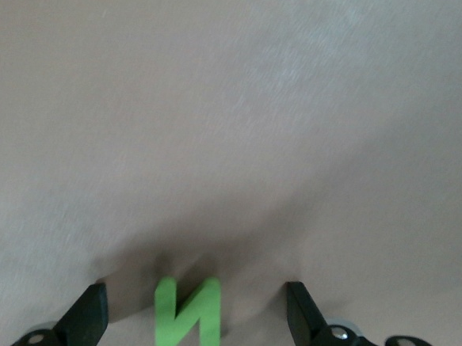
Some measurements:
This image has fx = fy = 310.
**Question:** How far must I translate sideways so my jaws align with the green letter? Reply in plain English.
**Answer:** Probably 0.004 meters to the right.

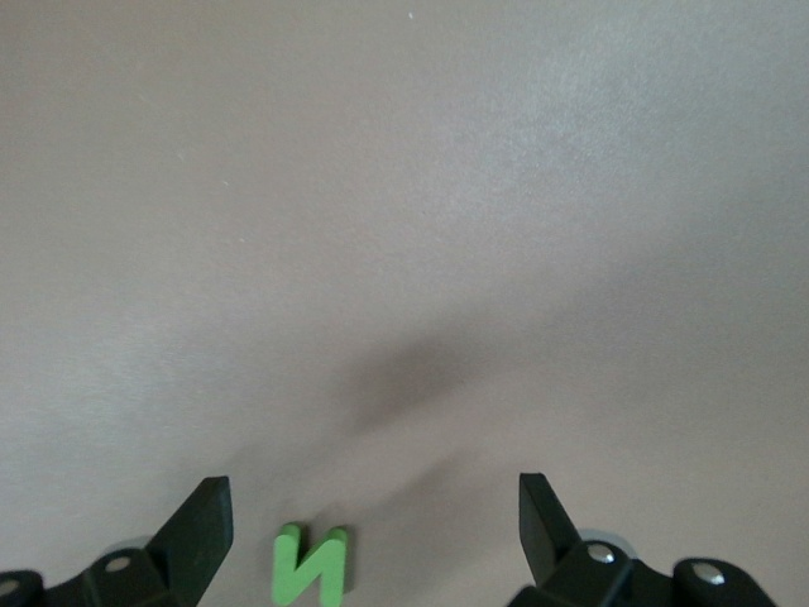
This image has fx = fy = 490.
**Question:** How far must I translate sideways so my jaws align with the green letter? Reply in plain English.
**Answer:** Probably 0.024 meters to the left.

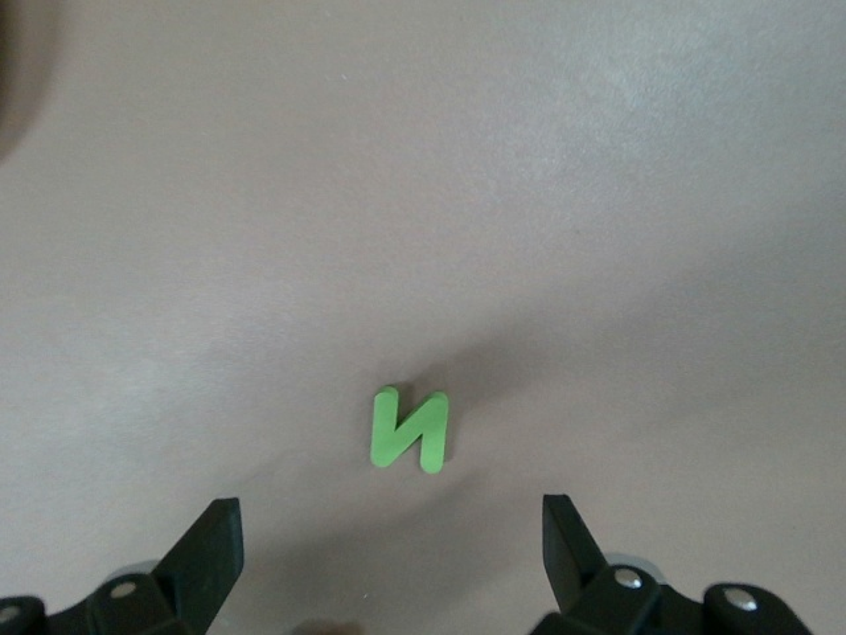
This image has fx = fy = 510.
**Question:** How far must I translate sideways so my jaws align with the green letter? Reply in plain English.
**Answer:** Probably 0.012 meters to the right.

